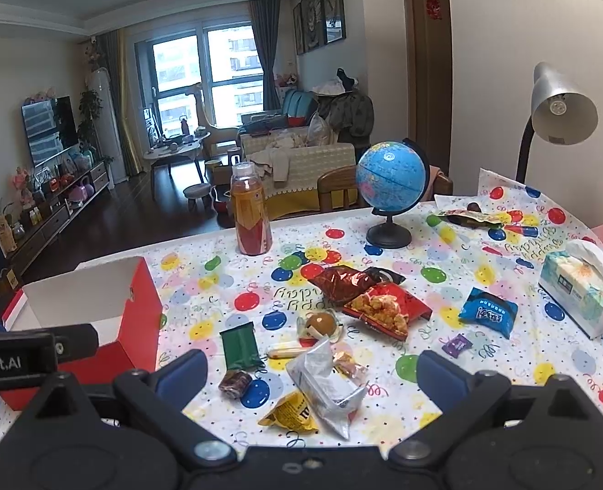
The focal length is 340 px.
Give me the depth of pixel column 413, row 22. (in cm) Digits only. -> 191.6
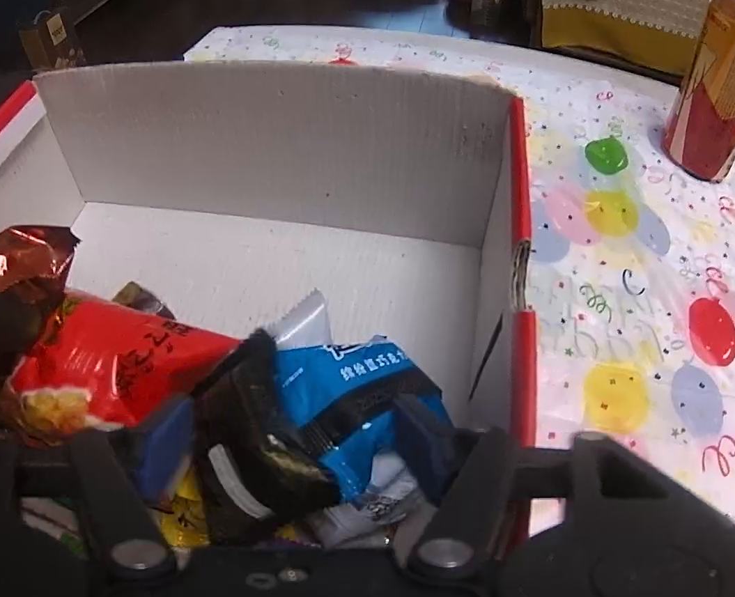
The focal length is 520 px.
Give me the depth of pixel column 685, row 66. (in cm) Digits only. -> 154.7
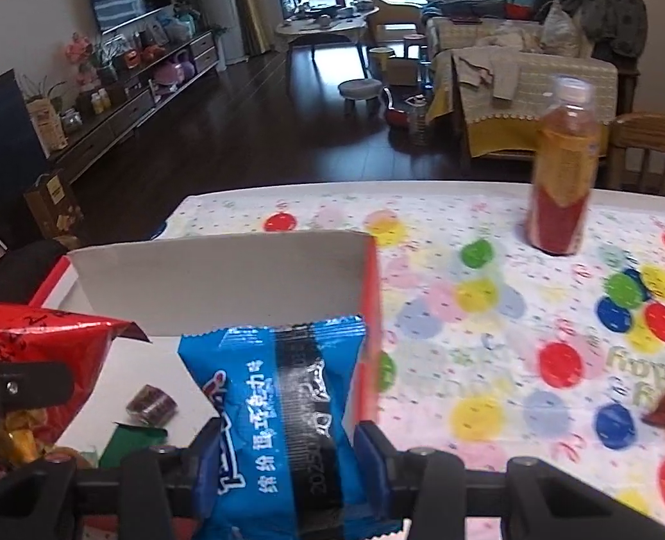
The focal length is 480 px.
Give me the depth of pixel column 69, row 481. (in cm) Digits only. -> 7.2
